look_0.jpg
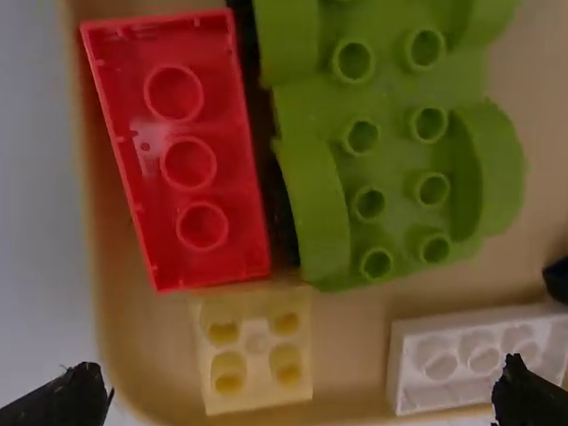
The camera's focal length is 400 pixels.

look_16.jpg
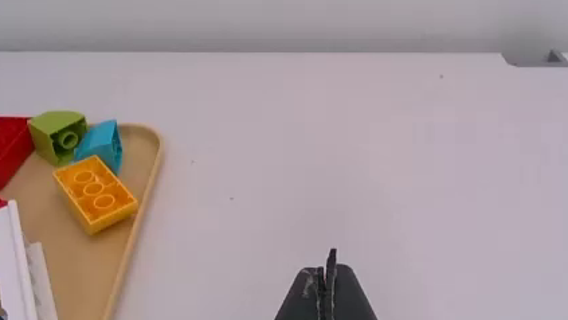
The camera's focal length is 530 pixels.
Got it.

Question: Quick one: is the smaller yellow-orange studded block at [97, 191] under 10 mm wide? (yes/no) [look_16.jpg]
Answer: no

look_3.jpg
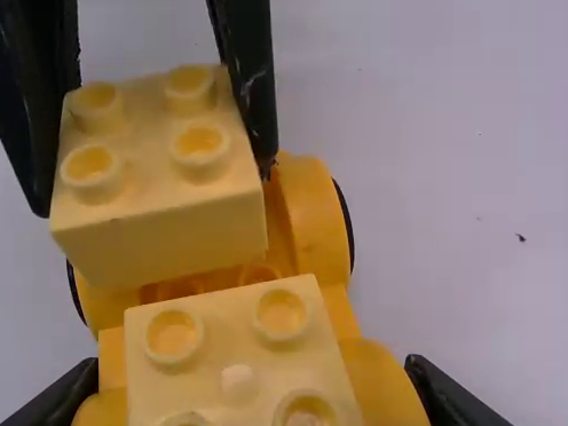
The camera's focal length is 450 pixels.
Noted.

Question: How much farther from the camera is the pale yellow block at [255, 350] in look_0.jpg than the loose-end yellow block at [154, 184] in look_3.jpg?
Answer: 43 mm

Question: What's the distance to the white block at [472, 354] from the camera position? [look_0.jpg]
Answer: 138 mm

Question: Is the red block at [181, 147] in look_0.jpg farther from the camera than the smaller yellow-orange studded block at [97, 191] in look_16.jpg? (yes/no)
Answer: no

